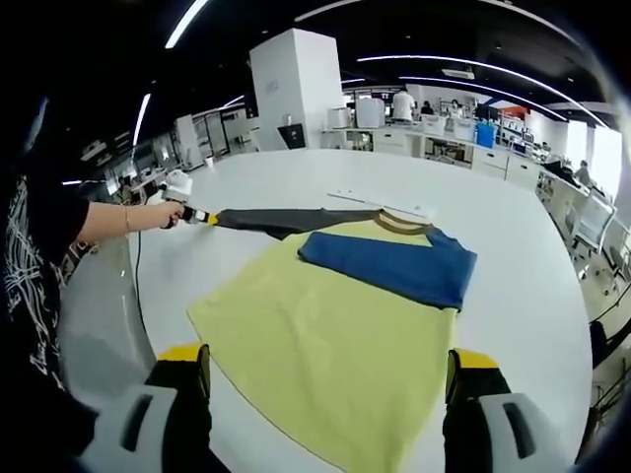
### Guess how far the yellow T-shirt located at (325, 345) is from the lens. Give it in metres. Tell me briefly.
That's 0.233 metres.

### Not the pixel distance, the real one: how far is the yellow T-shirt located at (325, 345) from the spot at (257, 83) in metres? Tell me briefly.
It comes to 3.439 metres.

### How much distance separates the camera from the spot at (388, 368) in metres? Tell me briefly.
Around 0.199 metres.

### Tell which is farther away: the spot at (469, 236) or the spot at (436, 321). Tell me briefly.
The spot at (469, 236), I'd say.

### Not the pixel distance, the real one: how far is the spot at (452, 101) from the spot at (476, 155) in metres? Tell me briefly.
Roughly 4.121 metres in a straight line.

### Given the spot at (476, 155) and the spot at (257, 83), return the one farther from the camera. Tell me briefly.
the spot at (257, 83)

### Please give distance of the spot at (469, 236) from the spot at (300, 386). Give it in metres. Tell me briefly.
Straight line: 0.424 metres.

